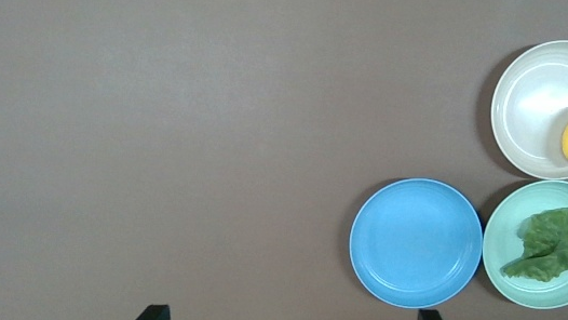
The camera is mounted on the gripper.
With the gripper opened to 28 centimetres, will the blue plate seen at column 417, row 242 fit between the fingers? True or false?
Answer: true
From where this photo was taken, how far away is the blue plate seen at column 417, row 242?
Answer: 63.1 centimetres
